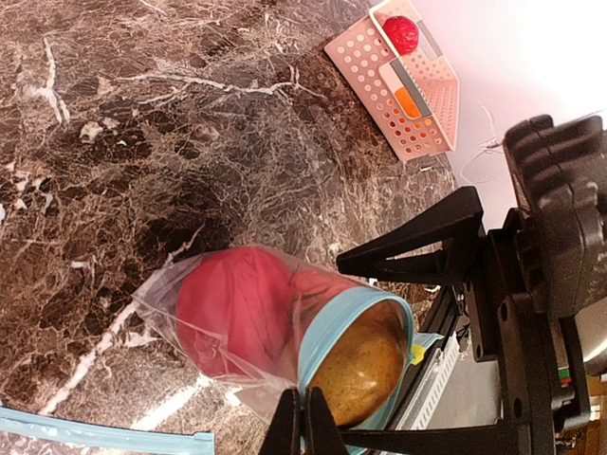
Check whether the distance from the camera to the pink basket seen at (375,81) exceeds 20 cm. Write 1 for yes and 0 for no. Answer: 1
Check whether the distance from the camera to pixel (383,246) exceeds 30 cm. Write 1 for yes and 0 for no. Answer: 0
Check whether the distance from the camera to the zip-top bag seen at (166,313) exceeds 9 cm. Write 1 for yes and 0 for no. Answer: 1
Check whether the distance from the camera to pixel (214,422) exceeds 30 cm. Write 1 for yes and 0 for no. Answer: 0
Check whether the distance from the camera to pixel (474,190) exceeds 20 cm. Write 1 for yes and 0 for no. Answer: 0
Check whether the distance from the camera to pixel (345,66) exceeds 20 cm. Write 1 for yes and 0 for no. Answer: 1
